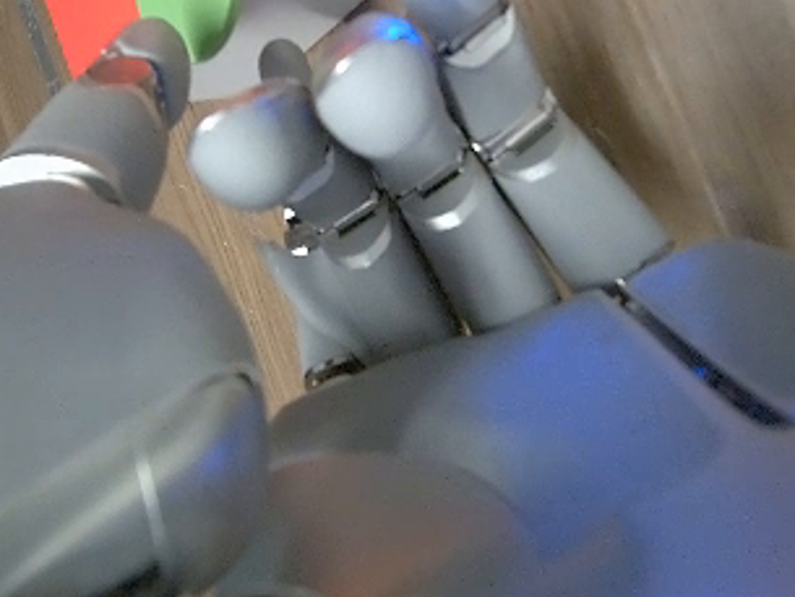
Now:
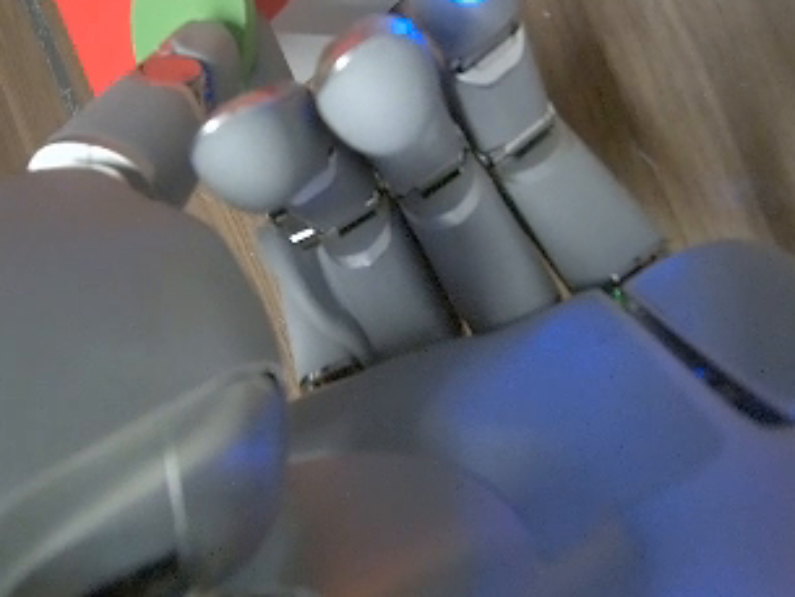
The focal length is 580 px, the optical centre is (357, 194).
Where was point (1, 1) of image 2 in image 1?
out of view
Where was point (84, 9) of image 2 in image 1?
out of view
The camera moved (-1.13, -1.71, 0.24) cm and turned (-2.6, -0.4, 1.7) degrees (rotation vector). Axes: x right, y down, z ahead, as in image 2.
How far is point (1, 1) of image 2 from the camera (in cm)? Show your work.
Match in image 1: out of view, so can't triangulate
Depth ≈ 42.2 cm
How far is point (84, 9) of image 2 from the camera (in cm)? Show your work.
Match in image 1: out of view, so can't triangulate
Depth ≈ 19.7 cm
